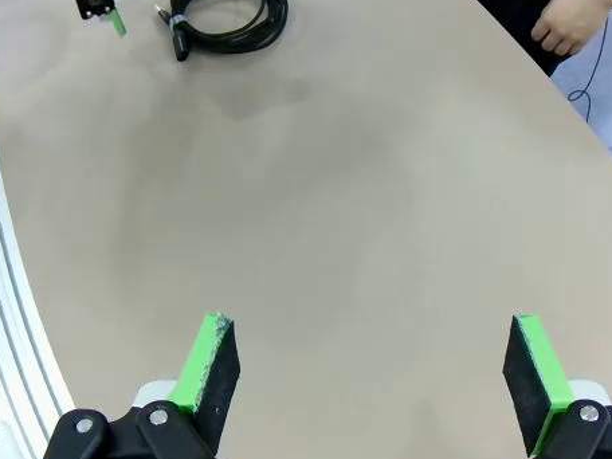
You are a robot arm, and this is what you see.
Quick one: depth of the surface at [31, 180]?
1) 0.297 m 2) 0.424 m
2)
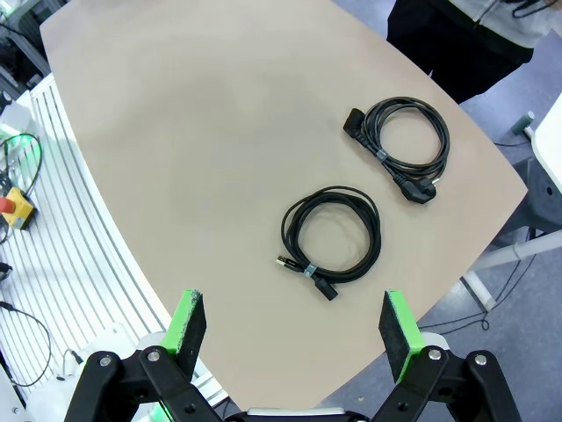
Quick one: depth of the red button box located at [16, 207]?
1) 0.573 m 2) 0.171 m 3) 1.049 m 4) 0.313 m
1)
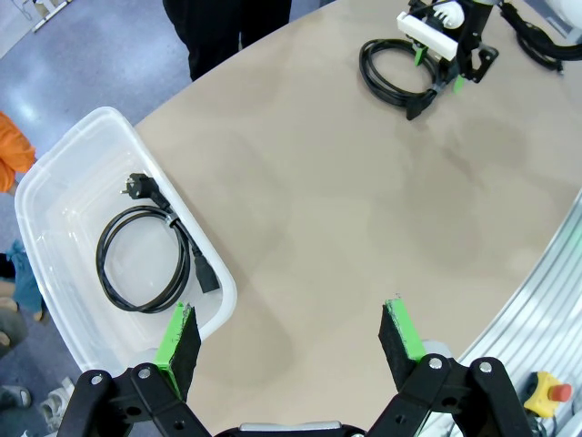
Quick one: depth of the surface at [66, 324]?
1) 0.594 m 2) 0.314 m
2)
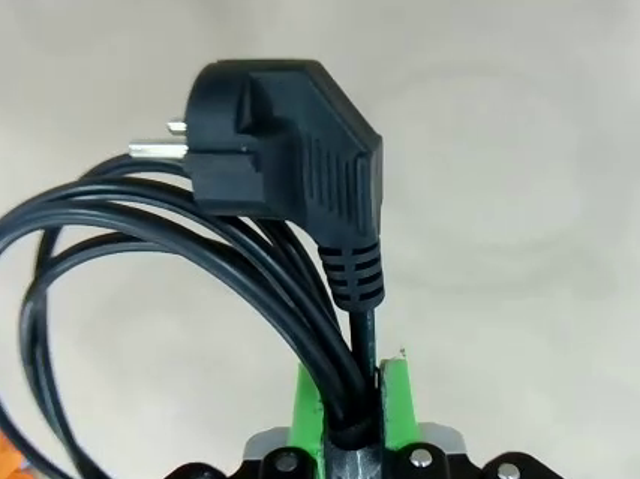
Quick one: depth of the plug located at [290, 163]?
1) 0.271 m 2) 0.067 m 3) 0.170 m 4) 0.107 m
4)
